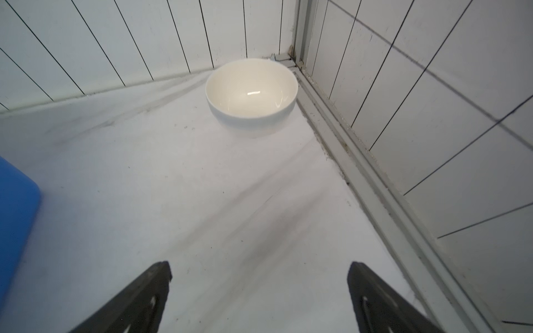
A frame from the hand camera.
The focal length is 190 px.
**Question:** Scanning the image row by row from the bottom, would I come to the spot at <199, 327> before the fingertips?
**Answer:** yes

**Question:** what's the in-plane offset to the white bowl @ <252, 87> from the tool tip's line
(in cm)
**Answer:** 1.6 centimetres left / 5.8 centimetres up

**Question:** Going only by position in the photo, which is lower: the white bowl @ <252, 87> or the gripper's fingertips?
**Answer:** the gripper's fingertips

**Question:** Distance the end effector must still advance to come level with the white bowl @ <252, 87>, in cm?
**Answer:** 28.4 centimetres

